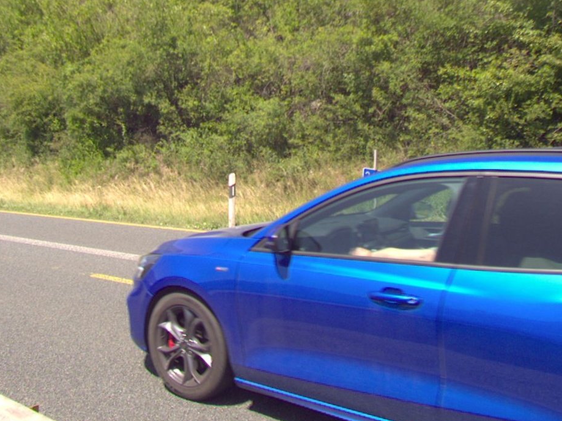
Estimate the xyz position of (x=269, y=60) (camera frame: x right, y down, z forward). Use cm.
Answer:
(-29, -387, 1591)

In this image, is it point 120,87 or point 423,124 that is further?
point 120,87

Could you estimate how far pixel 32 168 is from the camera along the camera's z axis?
2058 centimetres

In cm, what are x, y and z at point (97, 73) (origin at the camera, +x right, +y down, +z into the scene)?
(-536, -390, 1712)

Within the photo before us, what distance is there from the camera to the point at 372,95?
13.7 m

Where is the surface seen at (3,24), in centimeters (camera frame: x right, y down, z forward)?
(-1298, -843, 2673)

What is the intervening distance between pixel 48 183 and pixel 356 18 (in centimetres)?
1051

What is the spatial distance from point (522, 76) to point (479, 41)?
2.36 metres

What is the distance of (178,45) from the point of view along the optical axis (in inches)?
635

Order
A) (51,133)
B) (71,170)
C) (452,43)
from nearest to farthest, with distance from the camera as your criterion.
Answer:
(452,43) < (71,170) < (51,133)

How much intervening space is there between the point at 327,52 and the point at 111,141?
761cm

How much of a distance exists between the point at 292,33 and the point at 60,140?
856cm

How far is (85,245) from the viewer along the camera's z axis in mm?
9552

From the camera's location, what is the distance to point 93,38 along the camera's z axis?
21.1m

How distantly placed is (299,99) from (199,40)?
168 inches

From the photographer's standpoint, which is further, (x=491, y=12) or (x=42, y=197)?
(x=42, y=197)

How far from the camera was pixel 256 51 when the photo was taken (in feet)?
52.0

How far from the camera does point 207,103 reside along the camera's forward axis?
16.4 meters

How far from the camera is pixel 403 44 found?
13.4 metres

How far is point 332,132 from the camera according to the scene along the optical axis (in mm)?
14431

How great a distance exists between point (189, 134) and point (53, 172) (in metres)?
5.54

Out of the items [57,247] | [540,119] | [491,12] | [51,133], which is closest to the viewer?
[57,247]

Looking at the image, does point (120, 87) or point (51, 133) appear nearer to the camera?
point (120, 87)
